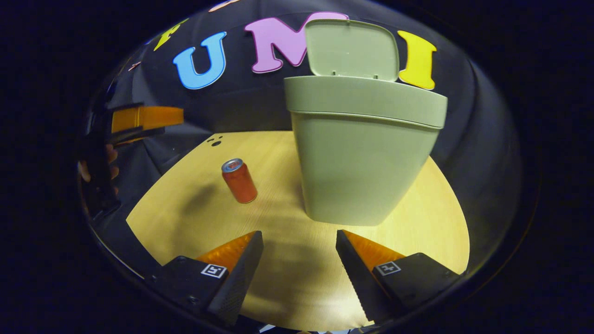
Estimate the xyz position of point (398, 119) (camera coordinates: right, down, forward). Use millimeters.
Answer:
(101, -59, 115)

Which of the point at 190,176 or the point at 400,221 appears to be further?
the point at 190,176

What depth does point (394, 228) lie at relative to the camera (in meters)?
0.26

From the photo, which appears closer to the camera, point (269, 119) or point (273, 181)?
point (273, 181)

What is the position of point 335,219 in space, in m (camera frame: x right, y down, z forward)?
(0.078, 0.107, 0.281)

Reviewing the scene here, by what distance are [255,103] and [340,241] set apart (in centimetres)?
63.1

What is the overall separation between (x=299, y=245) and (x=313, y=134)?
23.5 cm

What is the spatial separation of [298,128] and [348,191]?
0.13 m

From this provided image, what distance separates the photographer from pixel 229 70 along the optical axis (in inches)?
16.08

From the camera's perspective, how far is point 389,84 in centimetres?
9.3

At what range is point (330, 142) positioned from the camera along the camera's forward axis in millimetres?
163

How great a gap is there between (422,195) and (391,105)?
0.36 m

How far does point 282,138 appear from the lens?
63.6 cm

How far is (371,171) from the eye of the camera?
17.6 centimetres

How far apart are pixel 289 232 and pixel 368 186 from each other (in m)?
0.19

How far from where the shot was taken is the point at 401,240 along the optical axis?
228mm

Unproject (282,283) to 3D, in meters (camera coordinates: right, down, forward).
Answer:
(-0.025, 0.227, 0.197)

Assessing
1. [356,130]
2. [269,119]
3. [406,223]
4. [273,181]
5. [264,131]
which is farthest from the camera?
[264,131]

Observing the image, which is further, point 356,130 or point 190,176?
point 190,176

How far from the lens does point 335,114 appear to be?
0.14 meters

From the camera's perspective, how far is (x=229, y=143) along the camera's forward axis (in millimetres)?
674

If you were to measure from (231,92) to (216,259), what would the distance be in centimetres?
66.5

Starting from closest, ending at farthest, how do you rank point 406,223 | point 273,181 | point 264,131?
point 406,223 < point 273,181 < point 264,131
